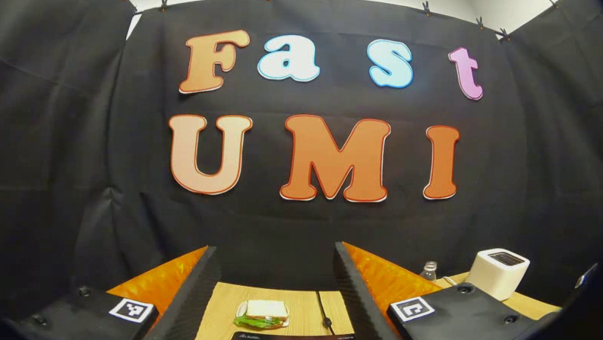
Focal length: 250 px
**Question:** I want to know how far the spot at pixel <320, 122> is from the camera. Reply in plain English.
**Answer:** 78.1 cm, roughly.

**Question:** What's the as-the-crow-flies distance from the spot at pixel <349, 82> to the spot at pixel <345, 14>? Reply in plain English.
**Answer:** Roughly 37.6 cm.

**Question:** distance from camera to the spot at pixel <345, 14>? Reply in plain English.
**Answer:** Estimated at 80.8 cm.

**Question:** Let me know whether the spot at pixel <355, 177> is farther from the camera than 37 cm.
**Answer:** yes

**Question:** How far away does the spot at pixel <349, 82> sit from the point where this was shot? Reply in plain English.
**Answer:** The depth is 79.1 cm.

